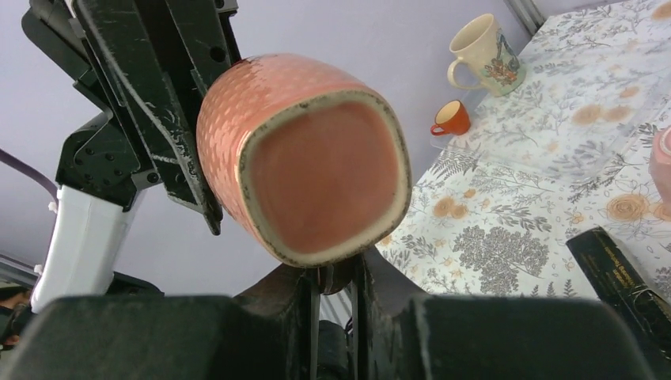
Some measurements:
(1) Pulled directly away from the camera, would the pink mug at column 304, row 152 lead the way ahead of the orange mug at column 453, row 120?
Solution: no
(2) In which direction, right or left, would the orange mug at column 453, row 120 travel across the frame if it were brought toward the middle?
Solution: left
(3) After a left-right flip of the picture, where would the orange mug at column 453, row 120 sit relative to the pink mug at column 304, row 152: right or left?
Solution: left
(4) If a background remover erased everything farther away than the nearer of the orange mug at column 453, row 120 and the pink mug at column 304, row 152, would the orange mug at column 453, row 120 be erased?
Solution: yes
